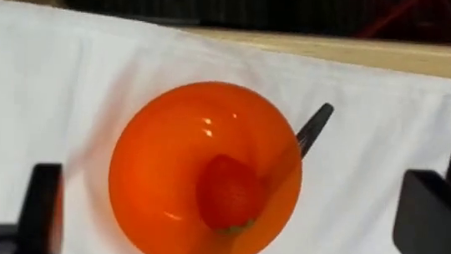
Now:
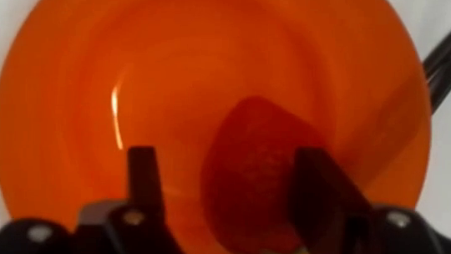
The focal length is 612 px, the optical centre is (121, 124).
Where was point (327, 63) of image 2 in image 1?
[259, 141]
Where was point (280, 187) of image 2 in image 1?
[240, 198]
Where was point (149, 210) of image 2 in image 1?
on the gripper
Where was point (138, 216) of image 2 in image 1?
on the gripper
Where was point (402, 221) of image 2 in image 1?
on the gripper
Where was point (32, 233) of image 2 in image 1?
on the gripper
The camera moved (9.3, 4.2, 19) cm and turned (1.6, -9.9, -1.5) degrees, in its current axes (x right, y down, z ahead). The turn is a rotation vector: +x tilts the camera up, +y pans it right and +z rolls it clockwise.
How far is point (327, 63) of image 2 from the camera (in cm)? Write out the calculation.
Match in image 1: (259, 141)
Lens distortion: small
Without the rotation = (259, 141) rotated by (-1.6, 9.9, 1.5) degrees = (375, 165)
Shift in y = 165 - 63 = 102 px
Pixels from centre = 165 - 124 = 41 px
Depth = (focal length * move down - pixels from centre * move ahead) / shift = (612 * 4.2 - 41 * 19) / 102 = (2570.4 - 779) / 102 = 1791.4 / 102 = 17.6 cm
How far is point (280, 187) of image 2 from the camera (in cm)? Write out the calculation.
Match in image 1: (240, 198)
Lens distortion: small
Without the rotation = (240, 198) rotated by (-1.6, 9.9, 1.5) degrees = (353, 224)
Shift in x = 353 - 280 = 73 px
Pixels from centre = 353 - 121 = 232 px
Depth = (focal length * move right - pixels from centre * move ahead) / shift = (612 * 9.3 - 232 * 19) / 73 = (5691.6 - 4408) / 73 = 1283.6 / 73 = 17.6 cm
